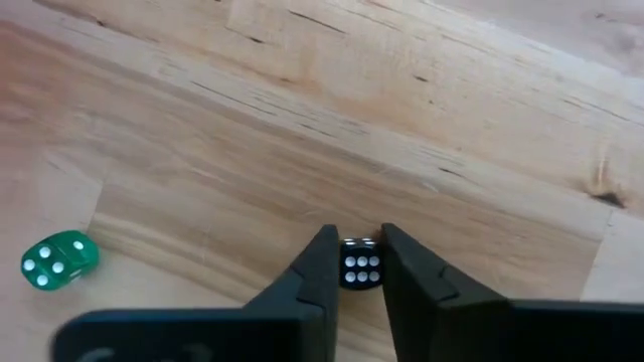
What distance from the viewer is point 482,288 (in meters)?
0.064

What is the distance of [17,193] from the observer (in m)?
0.103

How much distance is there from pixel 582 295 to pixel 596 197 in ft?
0.114

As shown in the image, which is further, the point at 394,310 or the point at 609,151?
the point at 609,151

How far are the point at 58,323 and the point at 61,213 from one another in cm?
3.6

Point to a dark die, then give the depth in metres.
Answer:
[359,266], 0.099 metres

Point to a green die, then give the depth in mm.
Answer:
(60, 258), 96 mm

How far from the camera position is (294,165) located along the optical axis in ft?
0.351

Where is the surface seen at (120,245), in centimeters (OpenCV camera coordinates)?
(-6.8, 2.1, 10.5)

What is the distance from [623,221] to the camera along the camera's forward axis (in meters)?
0.113

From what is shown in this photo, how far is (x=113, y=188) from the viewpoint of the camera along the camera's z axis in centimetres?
10.5

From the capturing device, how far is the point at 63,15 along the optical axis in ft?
0.335

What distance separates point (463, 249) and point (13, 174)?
0.149 m

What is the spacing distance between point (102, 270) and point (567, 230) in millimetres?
158

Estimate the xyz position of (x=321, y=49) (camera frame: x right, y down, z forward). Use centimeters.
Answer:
(-0.2, -4.3, 10.6)

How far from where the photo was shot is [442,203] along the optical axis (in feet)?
0.360

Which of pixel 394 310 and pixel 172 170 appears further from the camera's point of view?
pixel 172 170

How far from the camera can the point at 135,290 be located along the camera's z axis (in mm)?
106
